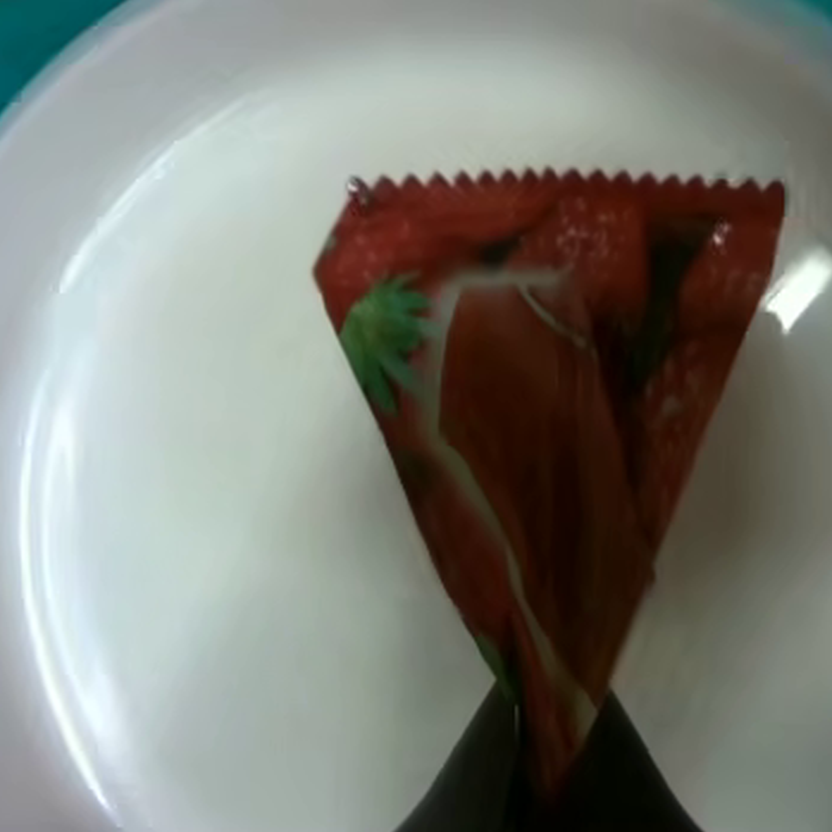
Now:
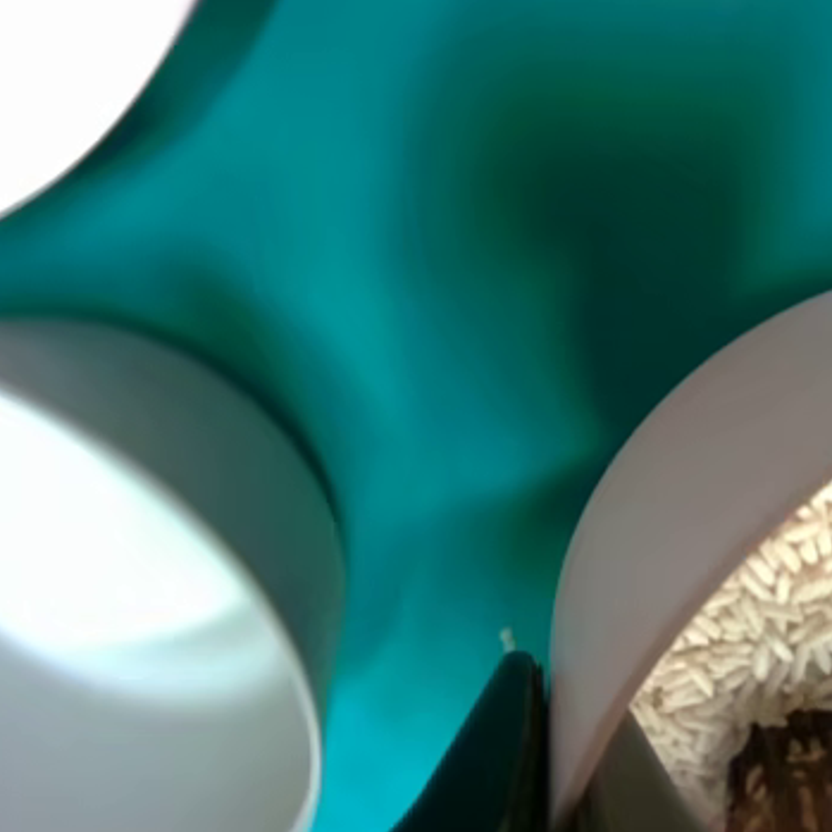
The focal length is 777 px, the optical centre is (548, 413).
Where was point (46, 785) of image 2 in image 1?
out of view
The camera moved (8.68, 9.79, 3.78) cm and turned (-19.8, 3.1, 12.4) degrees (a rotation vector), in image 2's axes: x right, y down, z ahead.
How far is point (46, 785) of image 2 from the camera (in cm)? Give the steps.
Same point in image 1: out of view, so can't triangulate
Depth by eye ≈ 16.5 cm
